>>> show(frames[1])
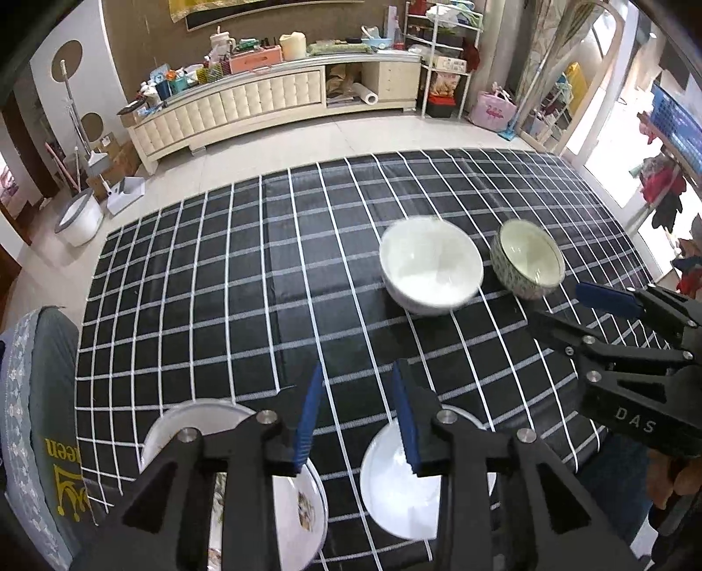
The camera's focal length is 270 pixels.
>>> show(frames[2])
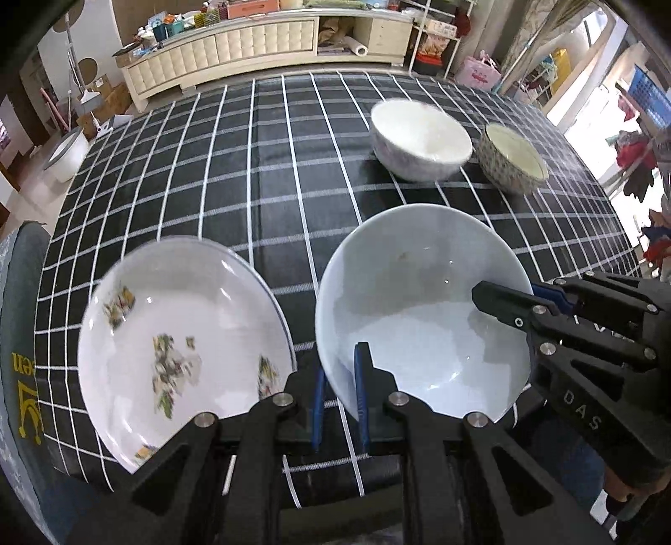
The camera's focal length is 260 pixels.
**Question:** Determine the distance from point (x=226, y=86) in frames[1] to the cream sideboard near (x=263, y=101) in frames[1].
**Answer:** ~241 millimetres

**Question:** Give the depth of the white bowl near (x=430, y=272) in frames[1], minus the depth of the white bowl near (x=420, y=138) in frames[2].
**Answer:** 52 millimetres

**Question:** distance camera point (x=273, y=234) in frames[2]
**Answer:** ~221 millimetres

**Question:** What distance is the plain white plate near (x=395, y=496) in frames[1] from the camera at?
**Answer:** ~192 millimetres

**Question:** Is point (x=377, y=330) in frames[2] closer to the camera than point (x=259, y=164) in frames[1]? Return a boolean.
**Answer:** true

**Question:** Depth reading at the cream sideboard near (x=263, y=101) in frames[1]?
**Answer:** ~1114 millimetres

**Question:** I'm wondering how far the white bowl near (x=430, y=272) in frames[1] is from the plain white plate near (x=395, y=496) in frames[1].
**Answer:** ~251 millimetres

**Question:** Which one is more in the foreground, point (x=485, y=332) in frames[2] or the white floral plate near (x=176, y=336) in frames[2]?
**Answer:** point (x=485, y=332) in frames[2]

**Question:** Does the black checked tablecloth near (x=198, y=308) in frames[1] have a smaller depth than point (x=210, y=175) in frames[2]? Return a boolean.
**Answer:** false

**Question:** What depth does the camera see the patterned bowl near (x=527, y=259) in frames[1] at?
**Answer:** ~325 millimetres

